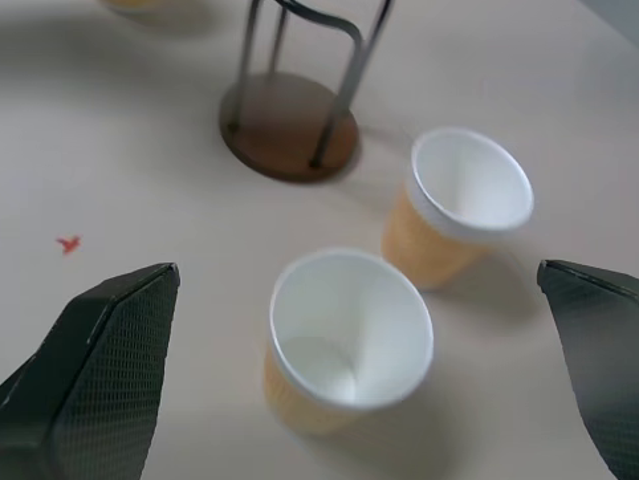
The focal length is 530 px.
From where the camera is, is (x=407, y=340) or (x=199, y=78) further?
(x=199, y=78)

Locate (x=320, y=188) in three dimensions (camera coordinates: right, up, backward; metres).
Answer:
(0.000, 0.037, -0.375)

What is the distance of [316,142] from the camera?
0.389 meters

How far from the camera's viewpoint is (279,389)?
0.251 meters

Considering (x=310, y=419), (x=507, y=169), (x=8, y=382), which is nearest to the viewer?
(x=8, y=382)

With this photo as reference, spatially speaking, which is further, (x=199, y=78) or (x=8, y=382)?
(x=199, y=78)

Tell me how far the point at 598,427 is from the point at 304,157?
1.025 ft

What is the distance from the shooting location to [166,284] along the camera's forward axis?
97 mm

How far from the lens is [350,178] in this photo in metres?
0.389

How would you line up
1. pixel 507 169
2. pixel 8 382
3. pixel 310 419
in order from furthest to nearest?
pixel 507 169 > pixel 310 419 > pixel 8 382

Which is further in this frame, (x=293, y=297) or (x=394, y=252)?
(x=394, y=252)

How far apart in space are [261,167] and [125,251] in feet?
0.360

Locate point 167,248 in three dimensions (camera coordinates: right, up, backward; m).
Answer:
(-0.092, -0.005, -0.315)

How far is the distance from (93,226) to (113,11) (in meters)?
0.210

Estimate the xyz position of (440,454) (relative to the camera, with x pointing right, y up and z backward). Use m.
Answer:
(0.066, -0.117, -0.288)

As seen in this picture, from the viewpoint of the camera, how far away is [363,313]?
0.913ft

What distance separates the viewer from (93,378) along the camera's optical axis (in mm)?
66

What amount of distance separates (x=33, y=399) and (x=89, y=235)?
266 mm

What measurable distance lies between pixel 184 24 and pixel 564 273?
41.4cm

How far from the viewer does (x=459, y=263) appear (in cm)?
32.5

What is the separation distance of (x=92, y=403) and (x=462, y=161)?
0.298 metres

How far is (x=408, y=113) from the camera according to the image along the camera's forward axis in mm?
445

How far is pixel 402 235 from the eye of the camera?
1.062ft
